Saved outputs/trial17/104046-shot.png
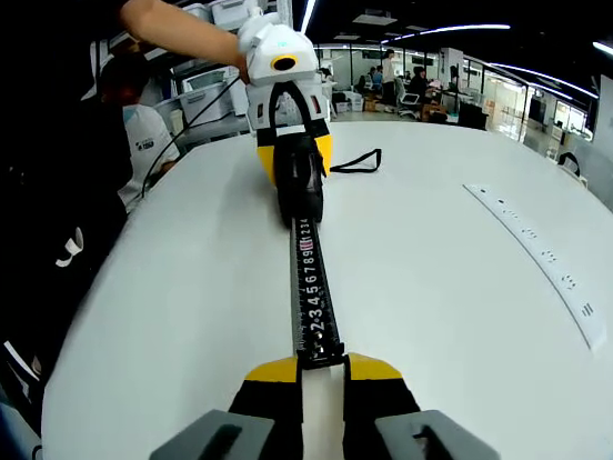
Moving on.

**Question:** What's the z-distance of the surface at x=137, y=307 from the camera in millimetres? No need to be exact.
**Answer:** Approximately 175 mm.

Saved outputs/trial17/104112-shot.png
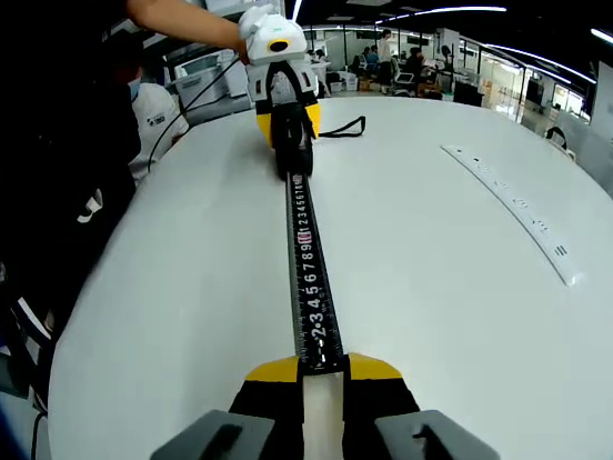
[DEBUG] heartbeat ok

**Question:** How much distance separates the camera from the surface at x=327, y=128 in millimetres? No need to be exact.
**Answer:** Approximately 420 mm.

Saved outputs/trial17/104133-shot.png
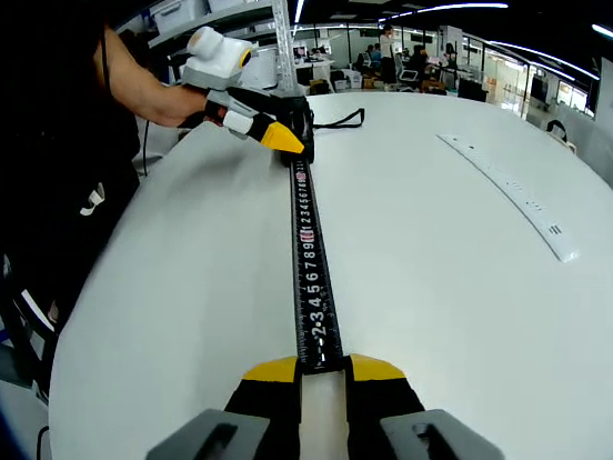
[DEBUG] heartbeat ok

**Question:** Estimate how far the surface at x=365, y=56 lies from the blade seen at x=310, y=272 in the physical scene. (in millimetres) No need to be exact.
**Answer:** Approximately 5939 mm.

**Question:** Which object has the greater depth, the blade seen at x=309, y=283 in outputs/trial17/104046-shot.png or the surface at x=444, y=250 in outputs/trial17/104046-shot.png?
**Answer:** The surface at x=444, y=250 in outputs/trial17/104046-shot.png.

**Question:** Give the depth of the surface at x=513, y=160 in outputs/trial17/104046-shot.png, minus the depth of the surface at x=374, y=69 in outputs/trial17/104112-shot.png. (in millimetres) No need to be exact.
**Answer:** -3712 mm.

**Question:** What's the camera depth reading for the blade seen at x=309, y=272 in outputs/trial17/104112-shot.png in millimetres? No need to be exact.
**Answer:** Approximately 159 mm.

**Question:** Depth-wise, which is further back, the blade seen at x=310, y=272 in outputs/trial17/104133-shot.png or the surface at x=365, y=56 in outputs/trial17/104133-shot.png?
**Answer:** The surface at x=365, y=56 in outputs/trial17/104133-shot.png.

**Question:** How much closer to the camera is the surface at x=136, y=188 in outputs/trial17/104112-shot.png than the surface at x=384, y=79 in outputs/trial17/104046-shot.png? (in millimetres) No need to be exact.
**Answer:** 3862 mm.

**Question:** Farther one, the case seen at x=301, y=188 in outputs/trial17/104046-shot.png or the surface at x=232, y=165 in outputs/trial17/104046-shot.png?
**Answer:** The surface at x=232, y=165 in outputs/trial17/104046-shot.png.

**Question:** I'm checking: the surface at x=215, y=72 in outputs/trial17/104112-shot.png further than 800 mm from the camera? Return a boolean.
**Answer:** True

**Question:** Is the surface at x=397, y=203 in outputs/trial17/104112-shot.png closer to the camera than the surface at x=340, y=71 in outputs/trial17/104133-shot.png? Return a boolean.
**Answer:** True

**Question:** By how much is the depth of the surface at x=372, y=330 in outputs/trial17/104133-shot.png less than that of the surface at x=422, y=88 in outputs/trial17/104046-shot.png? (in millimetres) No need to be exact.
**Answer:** 3514 mm.

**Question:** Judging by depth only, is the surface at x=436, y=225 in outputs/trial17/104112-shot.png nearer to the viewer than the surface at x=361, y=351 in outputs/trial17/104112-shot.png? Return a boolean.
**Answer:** False

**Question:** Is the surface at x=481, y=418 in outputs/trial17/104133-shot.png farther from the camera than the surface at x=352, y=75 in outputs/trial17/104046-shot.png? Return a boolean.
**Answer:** False

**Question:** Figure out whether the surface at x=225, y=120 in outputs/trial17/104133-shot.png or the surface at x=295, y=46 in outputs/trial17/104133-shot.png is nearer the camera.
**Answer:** The surface at x=225, y=120 in outputs/trial17/104133-shot.png.

